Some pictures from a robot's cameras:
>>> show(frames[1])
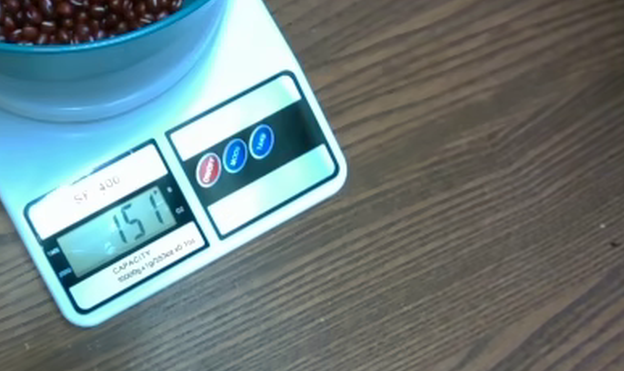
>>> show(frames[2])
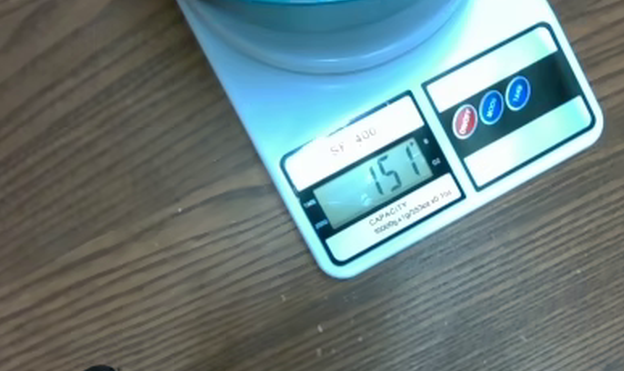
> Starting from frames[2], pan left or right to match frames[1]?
right
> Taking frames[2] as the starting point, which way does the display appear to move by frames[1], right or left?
left
